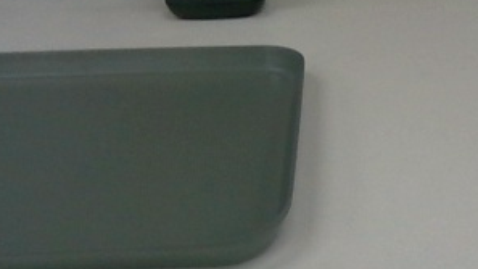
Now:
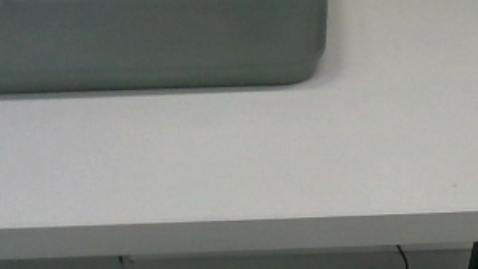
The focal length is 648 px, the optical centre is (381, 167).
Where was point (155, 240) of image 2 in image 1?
out of view
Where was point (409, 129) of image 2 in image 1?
out of view
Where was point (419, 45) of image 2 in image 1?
[434, 172]
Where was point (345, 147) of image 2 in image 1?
out of view
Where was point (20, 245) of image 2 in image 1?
out of view
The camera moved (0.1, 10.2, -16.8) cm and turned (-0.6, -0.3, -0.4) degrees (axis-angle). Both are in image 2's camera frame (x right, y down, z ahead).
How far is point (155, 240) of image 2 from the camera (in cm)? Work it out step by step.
Same point in image 1: out of view, so can't triangulate
Depth by eye ~ 32.8 cm
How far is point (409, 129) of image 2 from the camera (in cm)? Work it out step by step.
Same point in image 1: out of view, so can't triangulate
Depth by eye ~ 41.3 cm
